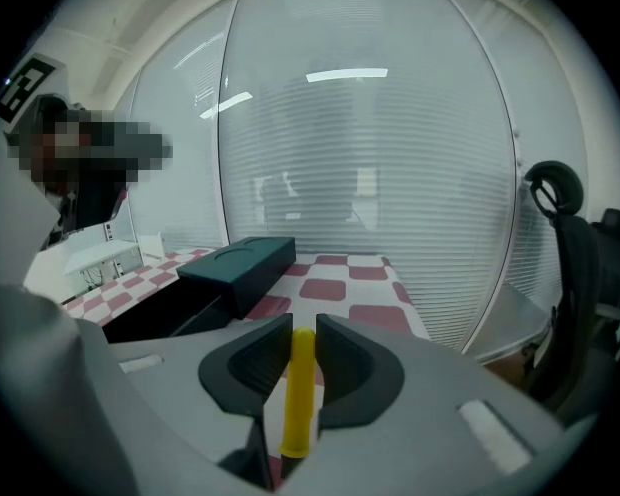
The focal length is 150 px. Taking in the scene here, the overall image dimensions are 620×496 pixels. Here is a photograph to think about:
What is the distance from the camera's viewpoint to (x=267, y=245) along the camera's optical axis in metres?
0.328

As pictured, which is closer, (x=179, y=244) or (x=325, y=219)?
(x=325, y=219)

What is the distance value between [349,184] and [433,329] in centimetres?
62.8

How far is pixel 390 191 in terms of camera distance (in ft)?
1.199

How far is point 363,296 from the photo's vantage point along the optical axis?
248 millimetres

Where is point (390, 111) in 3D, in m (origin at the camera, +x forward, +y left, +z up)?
(0.290, -0.216, 0.363)

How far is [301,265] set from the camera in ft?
1.222

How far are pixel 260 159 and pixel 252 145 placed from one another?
58 mm

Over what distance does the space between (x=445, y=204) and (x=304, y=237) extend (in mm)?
431

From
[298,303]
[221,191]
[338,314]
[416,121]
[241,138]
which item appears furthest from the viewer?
[221,191]

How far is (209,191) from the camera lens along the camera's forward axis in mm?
491

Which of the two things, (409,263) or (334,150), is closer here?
(334,150)

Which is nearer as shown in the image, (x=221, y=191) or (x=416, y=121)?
(x=416, y=121)

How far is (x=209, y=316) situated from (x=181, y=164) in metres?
0.691

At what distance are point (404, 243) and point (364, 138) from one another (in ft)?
1.028

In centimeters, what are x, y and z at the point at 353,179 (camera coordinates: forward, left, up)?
(37.9, -11.8, 18.5)

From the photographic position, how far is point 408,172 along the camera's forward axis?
33.6 cm

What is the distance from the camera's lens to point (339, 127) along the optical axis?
339 millimetres

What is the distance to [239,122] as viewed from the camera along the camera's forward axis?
0.386 m

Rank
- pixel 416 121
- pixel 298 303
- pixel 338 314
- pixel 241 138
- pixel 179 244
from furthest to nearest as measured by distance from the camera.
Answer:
1. pixel 179 244
2. pixel 241 138
3. pixel 416 121
4. pixel 298 303
5. pixel 338 314

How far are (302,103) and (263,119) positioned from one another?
13.0cm

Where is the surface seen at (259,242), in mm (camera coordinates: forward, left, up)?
(355, 122, 13)

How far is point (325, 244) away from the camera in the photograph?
457mm
